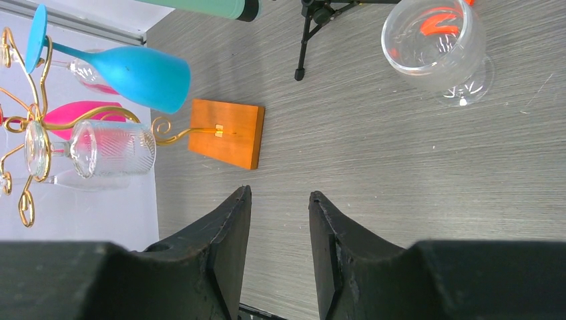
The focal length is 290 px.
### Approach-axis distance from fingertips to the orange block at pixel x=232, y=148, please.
Roughly 0.302 meters.

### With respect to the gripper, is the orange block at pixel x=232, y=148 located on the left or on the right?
Left.

